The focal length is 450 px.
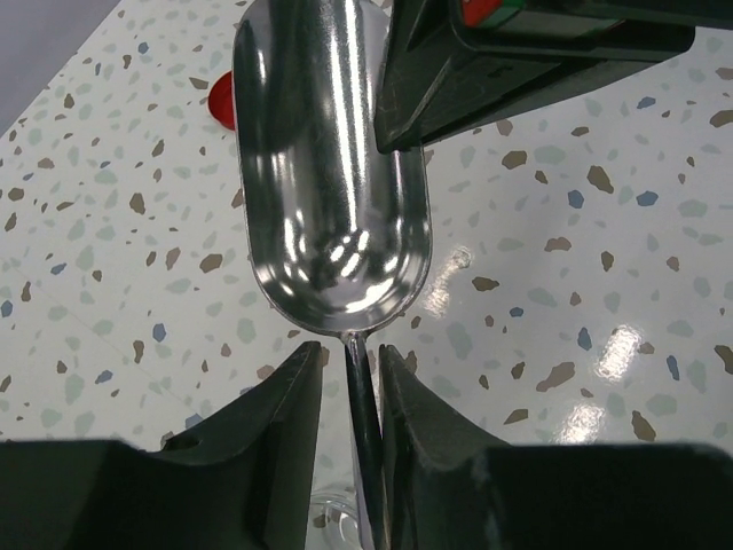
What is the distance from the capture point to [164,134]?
430 millimetres

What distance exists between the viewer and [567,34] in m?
0.081

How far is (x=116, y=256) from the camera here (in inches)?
15.60

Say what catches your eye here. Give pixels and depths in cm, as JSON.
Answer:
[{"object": "shiny metal scoop", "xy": [332, 195], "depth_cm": 14.7}]

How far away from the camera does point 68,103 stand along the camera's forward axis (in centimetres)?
46.3

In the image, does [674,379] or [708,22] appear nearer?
[708,22]

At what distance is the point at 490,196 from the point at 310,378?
0.915 feet

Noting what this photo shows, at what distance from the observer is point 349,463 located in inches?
12.34

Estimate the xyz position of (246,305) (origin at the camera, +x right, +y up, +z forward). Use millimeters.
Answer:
(-103, -22, 362)

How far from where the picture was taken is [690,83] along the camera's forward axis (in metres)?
0.359

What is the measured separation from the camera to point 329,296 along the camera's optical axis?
14.3 cm

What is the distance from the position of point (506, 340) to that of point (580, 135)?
0.181m

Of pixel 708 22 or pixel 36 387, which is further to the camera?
pixel 36 387

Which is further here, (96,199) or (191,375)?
(96,199)

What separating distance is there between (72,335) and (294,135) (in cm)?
34.2

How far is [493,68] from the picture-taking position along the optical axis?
90 millimetres

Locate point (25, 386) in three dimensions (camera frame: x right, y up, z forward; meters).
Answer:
(-0.293, -0.091, 0.371)

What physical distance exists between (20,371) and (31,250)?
114 mm
